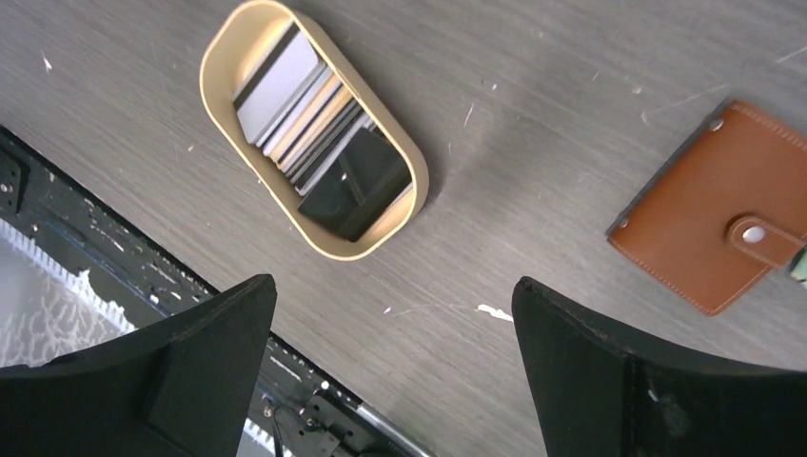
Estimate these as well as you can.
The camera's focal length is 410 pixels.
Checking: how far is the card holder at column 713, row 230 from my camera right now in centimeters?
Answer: ~23.8 centimeters
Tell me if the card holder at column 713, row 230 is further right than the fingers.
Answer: yes
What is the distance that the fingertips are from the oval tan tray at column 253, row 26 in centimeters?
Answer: ~24.9 centimeters
